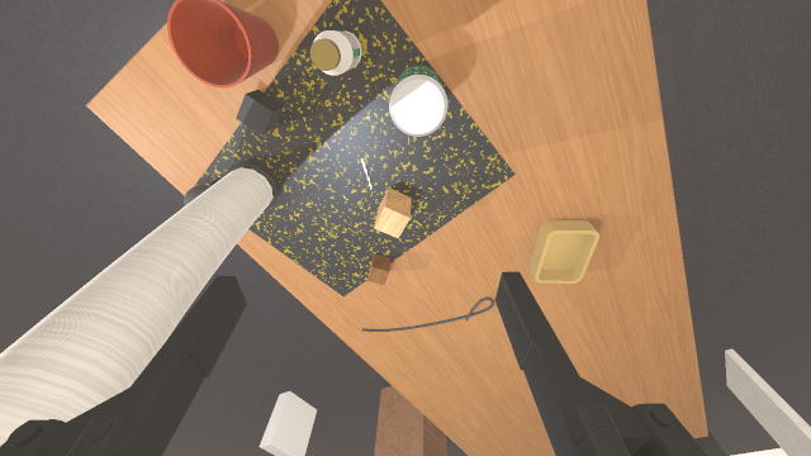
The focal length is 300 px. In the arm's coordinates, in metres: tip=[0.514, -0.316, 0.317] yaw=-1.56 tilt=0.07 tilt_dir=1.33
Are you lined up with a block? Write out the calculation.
Block: at (393, 213)
Where the gripper would land: (403, 118)
Gap right in the image ≈ -0.017 m
Gap up in the image ≈ -0.156 m
Image right, in the arm's axes = (cos(yaw), sin(yaw)) = (cos(-1.56), sin(-1.56)) = (0.011, -1.000)
Image up, in the arm's axes = (-sin(yaw), cos(yaw)) = (1.000, 0.011)
Move = gap right × image right + gap up × image up = -0.017 × (0.011, -1.000) + (-0.156) × (1.000, 0.011) = (-0.156, 0.015) m
New position = tip + move = (0.514, -0.316) + (-0.156, 0.015) = (0.358, -0.301) m
Distance to move = √((-0.156)² + 0.015²) = 0.157 m
Lined up (within 0.02 m)? 0.157 ≥ 0.02, so no
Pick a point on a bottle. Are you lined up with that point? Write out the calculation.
Bottle: at (336, 52)
Where the gripper would land: (403, 118)
Gap right in the image ≈ -0.071 m
Gap up in the image ≈ 0.064 m
Image right, in the arm's axes = (cos(yaw), sin(yaw)) = (cos(-1.56), sin(-1.56)) = (0.011, -1.000)
Image up, in the arm's axes = (-sin(yaw), cos(yaw)) = (1.000, 0.011)
Move = gap right × image right + gap up × image up = -0.071 × (0.011, -1.000) + 0.064 × (1.000, 0.011) = (0.063, 0.072) m
New position = tip + move = (0.514, -0.316) + (0.063, 0.072) = (0.577, -0.244) m
Distance to move = √(0.063² + 0.072²) = 0.096 m
Lined up (within 0.02 m)? 0.096 ≥ 0.02, so no
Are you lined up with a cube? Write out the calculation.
Cube: at (259, 112)
Where the gripper would land: (403, 118)
Gap right in the image ≈ -0.206 m
Gap up in the image ≈ -0.013 m (measured parallel to the ground, though from here the point appears above the landing spot)
Image right, in the arm's axes = (cos(yaw), sin(yaw)) = (cos(-1.56), sin(-1.56)) = (0.011, -1.000)
Image up, in the arm's axes = (-sin(yaw), cos(yaw)) = (1.000, 0.011)
Move = gap right × image right + gap up × image up = -0.206 × (0.011, -1.000) + (-0.013) × (1.000, 0.011) = (-0.015, 0.206) m
New position = tip + move = (0.514, -0.316) + (-0.015, 0.206) = (0.499, -0.110) m
Distance to move = √((-0.015)² + 0.206²) = 0.207 m
Lined up (within 0.02 m)? 0.207 ≥ 0.02, so no
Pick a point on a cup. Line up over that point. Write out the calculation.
Cup: at (219, 41)
Where the gripper would land: (403, 118)
Gap right in the image ≈ -0.236 m
Gap up in the image ≈ 0.072 m
Image right, in the arm's axes = (cos(yaw), sin(yaw)) = (cos(-1.56), sin(-1.56)) = (0.011, -1.000)
Image up, in the arm's axes = (-sin(yaw), cos(yaw)) = (1.000, 0.011)
Move = gap right × image right + gap up × image up = -0.236 × (0.011, -1.000) + 0.072 × (1.000, 0.011) = (0.069, 0.237) m
New position = tip + move = (0.514, -0.316) + (0.069, 0.237) = (0.583, -0.079) m
Distance to move = √(0.069² + 0.237²) = 0.247 m
Lined up already (within 0.02 m)? 0.247 ≥ 0.02, so no
